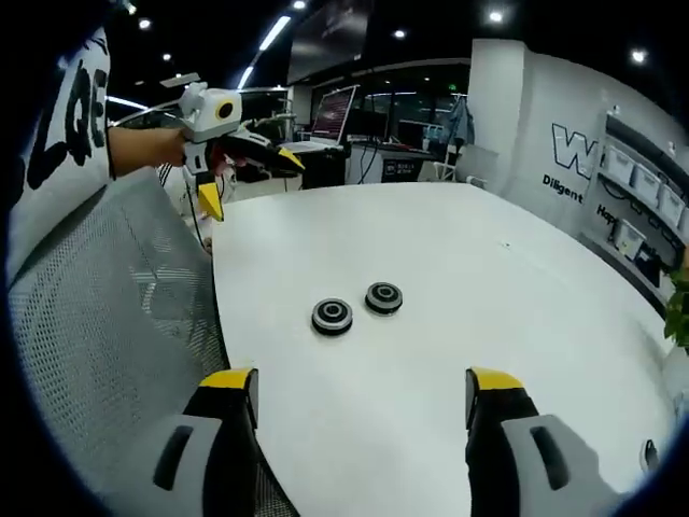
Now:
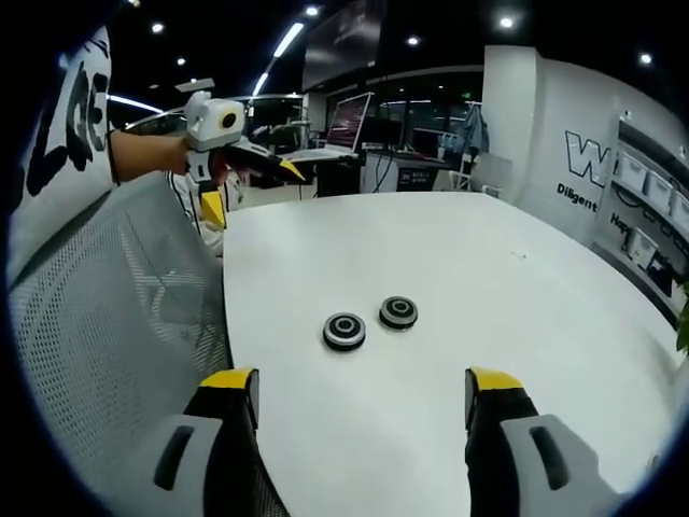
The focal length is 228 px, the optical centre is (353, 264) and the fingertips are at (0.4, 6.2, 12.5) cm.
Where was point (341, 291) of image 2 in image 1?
[327, 280]
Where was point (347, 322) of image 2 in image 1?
[334, 307]
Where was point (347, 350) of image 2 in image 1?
[335, 334]
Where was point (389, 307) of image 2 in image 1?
[374, 292]
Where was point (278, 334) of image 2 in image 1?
[268, 321]
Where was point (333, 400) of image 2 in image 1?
[323, 383]
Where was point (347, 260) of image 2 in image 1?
[333, 249]
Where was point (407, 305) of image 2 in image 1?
[392, 290]
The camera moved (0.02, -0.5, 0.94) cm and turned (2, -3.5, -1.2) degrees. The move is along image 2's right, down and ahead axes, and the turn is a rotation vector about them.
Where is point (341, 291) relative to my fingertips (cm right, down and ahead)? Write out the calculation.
In image 1: (327, 280)
Lens distortion: small
Corrected for the turn = (327, 280) rotated by (-2, 3.5, 1.2) degrees = (341, 288)
Shift in y = 288 − 291 = -3 px, too small to triangulate
Depth by eye ≈ 29.8 cm
Right of the camera = (x − centre x) × depth ÷ focal length = (341 − 353) × 29.8 ÷ 228 = -1.6 cm
Down from the camera = (y − centre y) × depth ÷ focal length = (291 − 264) × 29.8 ÷ 228 = 3.5 cm
Offset = (right, down, depth) − fingertips = (-1.6, 3.5, 29.8) − (0.4, 6.2, 12.5) = (-2.0, -2.7, 17.3) cm
Is that point where the fingertips would close? no
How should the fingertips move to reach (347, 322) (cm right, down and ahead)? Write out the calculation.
In image 1: (334, 307)
Lens distortion: small
Corrected for the turn = (334, 307) rotated by (-2, 3.5, 1.2) degrees = (347, 315)
Shift in y = 315 − 322 = -7 px, too small to triangulate
Depth by eye ≈ 22.6 cm
Right of the camera ≈ -0.7 cm
Down from the camera ≈ 5.9 cm
Offset = (right, down, depth) − fingertips = (-0.7, 5.9, 22.6) − (0.4, 6.2, 12.5) = (-1.1, -0.3, 10.1) cm
Is that point where the fingertips would close? no
